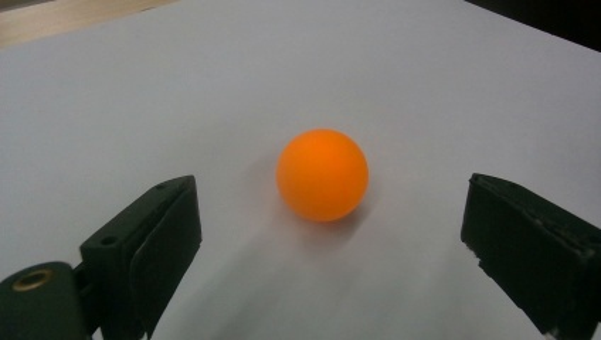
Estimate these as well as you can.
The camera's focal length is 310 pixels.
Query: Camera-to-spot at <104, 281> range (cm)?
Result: Somewhere near 6 cm.
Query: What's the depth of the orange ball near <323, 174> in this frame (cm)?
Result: It's 12 cm away.
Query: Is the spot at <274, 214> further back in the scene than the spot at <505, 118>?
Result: nope
